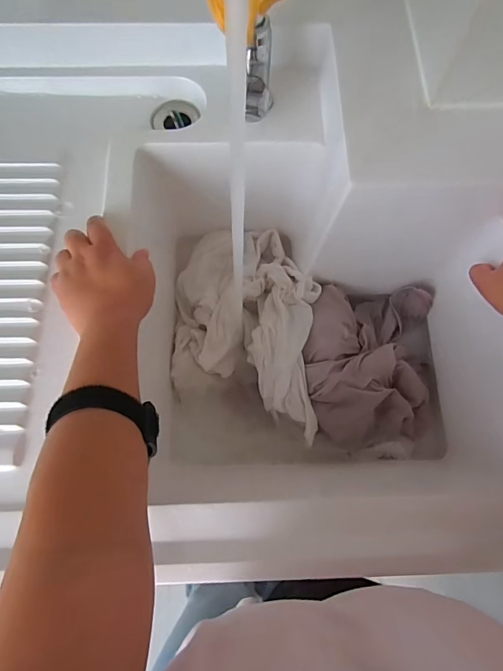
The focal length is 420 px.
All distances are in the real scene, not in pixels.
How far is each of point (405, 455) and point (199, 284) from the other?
0.366m

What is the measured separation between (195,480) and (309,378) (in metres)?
0.207

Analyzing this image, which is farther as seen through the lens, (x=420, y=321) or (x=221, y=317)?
(x=420, y=321)

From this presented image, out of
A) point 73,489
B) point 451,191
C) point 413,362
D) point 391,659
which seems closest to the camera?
point 391,659

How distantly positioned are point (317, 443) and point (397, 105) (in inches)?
17.69

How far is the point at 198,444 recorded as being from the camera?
56.7 centimetres

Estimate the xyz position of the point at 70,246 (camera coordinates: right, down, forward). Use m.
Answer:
(-0.182, -0.090, 0.419)

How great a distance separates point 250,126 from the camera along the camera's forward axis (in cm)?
53.5

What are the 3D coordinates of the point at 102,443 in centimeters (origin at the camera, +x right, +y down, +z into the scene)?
(-9.6, 7.0, 26.9)

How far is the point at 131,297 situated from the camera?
388mm

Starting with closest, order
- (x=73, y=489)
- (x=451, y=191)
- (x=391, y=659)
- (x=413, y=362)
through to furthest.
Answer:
(x=391, y=659) < (x=73, y=489) < (x=451, y=191) < (x=413, y=362)

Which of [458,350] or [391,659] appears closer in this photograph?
[391,659]

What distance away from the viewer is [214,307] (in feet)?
1.851

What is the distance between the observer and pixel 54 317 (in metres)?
0.437

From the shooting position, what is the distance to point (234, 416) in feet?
1.875

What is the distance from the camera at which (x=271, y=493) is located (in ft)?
1.818

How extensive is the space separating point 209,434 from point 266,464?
0.086 m

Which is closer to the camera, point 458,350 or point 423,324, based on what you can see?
point 458,350

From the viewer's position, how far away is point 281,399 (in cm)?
51.9

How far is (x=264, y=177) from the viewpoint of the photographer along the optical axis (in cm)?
58.3

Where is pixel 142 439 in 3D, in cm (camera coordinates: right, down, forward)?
(-8.1, 7.7, 30.9)

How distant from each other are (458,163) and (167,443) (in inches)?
20.39

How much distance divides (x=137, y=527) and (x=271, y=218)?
47.6cm
